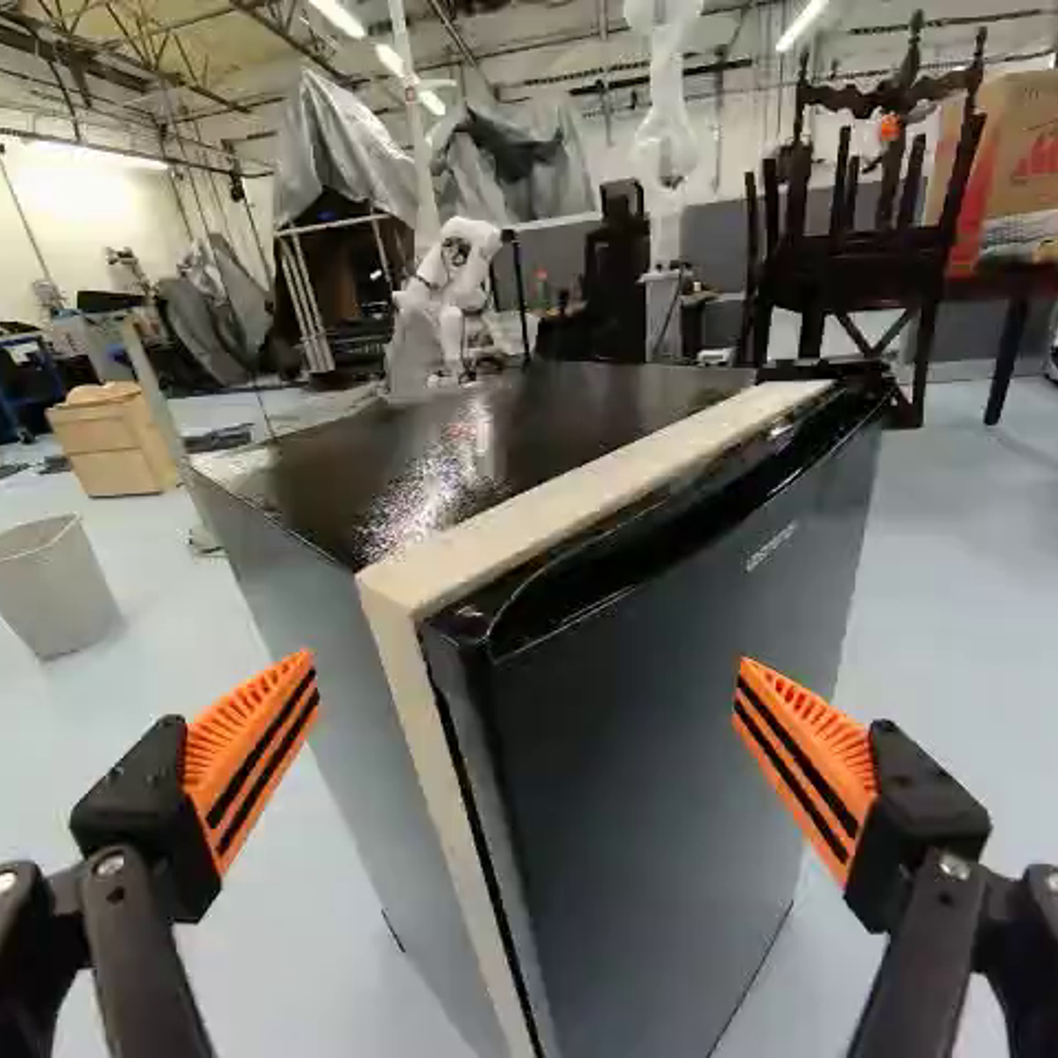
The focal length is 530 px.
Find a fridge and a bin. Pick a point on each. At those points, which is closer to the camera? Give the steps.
Fridge: pixel (527, 571), depth ~ 22.9 cm
Bin: pixel (38, 571), depth ~ 150.3 cm
Comparison: 22.9 < 150.3
Answer: fridge
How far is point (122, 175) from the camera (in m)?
6.394
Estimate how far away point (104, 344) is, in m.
5.829
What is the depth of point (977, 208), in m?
1.930
